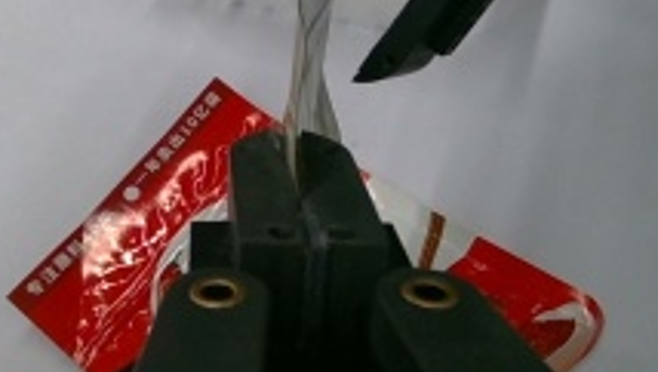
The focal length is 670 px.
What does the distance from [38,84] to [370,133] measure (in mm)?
215

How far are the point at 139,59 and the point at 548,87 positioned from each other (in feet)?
0.784

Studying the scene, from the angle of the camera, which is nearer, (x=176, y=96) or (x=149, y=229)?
(x=149, y=229)

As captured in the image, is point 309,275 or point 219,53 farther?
point 219,53

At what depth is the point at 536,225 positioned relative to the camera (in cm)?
33.1

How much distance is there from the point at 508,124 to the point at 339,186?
0.281 meters

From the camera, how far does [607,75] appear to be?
0.375 m

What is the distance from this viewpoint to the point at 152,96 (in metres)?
0.392

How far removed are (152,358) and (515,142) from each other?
31.6cm

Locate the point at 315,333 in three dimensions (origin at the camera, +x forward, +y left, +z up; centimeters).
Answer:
(8.4, 0.2, -1.8)

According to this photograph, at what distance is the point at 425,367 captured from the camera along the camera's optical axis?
6.5 cm

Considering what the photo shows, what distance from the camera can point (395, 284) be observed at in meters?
0.078

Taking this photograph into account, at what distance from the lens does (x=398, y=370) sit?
70 millimetres

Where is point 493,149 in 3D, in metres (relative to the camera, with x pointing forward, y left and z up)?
(0.356, -0.081, 0.019)

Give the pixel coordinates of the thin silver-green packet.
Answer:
(312, 23)

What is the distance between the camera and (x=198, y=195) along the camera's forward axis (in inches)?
13.27

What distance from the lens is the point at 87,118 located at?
387mm

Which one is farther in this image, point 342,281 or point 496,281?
point 496,281
